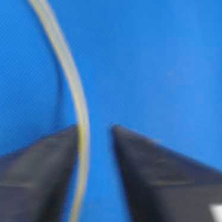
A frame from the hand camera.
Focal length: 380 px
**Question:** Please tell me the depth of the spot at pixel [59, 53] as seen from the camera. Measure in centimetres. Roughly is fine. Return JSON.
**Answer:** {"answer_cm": 18}

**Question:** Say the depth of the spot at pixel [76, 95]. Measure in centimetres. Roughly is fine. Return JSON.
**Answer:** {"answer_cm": 18}

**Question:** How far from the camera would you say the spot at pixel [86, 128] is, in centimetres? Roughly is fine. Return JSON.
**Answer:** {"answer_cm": 18}

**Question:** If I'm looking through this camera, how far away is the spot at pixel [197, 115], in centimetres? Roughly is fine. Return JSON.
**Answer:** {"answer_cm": 20}

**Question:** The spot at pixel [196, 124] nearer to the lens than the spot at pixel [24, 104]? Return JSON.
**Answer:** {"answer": false}

